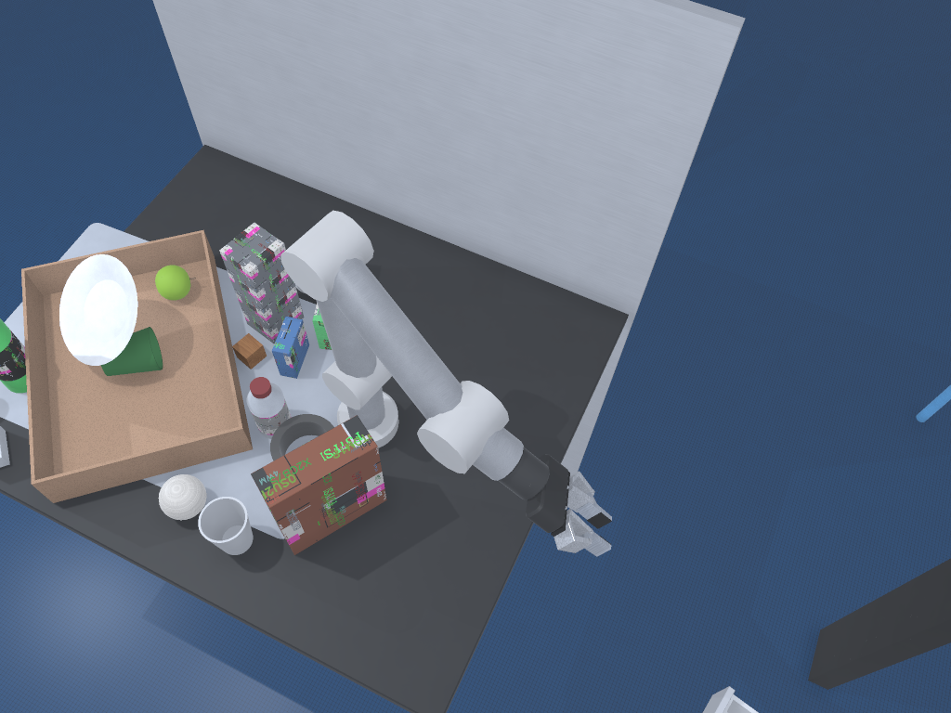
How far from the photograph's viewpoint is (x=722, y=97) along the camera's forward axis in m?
3.014

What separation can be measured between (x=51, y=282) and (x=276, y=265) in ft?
1.453

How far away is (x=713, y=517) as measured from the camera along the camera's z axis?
215.2 centimetres

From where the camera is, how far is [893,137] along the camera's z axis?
2932 mm

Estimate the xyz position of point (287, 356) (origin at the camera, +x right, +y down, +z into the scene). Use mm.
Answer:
(-298, -1, 1267)

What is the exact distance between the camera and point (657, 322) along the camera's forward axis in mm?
2473

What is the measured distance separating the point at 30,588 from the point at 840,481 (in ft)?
7.055

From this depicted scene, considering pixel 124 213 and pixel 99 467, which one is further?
pixel 124 213

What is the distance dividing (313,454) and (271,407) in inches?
7.20

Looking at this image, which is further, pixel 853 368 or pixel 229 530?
pixel 853 368

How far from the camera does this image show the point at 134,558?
1.166 metres

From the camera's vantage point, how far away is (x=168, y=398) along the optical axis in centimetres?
129.8

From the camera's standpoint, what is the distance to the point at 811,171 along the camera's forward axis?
111.42 inches

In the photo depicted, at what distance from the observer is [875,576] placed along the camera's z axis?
6.835 feet

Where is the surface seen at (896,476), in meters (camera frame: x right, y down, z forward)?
(1.177, 0.336, 2.233)

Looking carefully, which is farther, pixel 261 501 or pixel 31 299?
pixel 31 299

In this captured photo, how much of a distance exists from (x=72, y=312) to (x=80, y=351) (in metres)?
0.069
